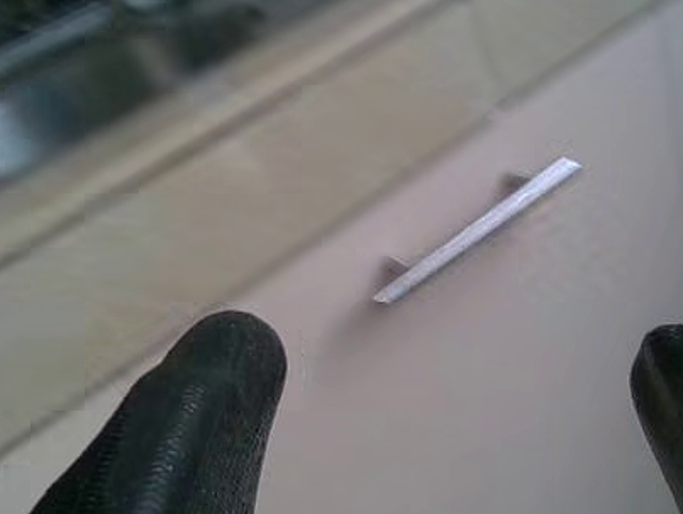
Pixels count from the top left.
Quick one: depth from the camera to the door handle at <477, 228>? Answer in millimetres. I'd estimate 396 mm.
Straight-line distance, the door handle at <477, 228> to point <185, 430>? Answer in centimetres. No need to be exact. Best guess: 34 cm.
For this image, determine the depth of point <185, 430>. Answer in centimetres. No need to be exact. Roughly 7 cm.
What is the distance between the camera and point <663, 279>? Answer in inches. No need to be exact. I'd say 21 in.
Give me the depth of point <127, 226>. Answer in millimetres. I'd estimate 323 mm.
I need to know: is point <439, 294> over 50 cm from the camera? no
